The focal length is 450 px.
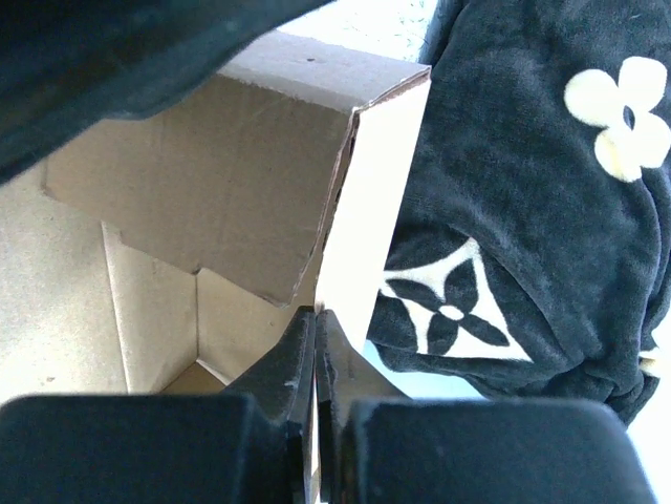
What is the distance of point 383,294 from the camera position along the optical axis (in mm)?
426

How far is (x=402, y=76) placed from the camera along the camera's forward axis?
124mm

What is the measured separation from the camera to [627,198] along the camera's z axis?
1.304ft

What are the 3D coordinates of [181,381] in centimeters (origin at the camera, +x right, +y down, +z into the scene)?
(-8.4, 7.1, 24.5)

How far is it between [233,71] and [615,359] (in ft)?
1.476

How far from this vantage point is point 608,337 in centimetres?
42.3

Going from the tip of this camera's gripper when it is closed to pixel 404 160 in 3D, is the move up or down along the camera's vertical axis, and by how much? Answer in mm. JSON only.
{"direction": "up", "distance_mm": 50}

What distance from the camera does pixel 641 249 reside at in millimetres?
408

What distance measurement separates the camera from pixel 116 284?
0.174 meters

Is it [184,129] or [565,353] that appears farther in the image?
[565,353]

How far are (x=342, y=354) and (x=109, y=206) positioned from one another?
0.077 metres

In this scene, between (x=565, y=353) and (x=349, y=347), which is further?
(x=565, y=353)

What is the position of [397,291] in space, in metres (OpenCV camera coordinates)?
(0.057, 0.036, 0.421)

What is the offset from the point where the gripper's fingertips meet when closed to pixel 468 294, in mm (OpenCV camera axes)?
(125, 18, 261)

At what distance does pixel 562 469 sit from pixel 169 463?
2.6 centimetres

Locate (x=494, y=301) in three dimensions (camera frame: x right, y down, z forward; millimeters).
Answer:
(142, 45, 411)

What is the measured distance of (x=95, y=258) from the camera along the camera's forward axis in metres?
0.160

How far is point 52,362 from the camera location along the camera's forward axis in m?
0.159

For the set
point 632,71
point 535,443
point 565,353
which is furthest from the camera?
point 565,353

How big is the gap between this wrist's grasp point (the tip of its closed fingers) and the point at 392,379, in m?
0.393

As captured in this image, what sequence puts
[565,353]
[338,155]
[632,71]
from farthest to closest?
[565,353] > [632,71] > [338,155]

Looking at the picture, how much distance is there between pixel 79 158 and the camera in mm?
122

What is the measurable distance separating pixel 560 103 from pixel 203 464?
43.7cm

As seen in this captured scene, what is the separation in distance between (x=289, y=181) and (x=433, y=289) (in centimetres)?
33.1

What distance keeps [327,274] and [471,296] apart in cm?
31.0

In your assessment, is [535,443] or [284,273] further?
[284,273]

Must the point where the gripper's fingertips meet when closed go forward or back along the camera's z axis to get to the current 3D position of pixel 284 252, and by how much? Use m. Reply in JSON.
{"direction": "back", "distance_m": 0.040}
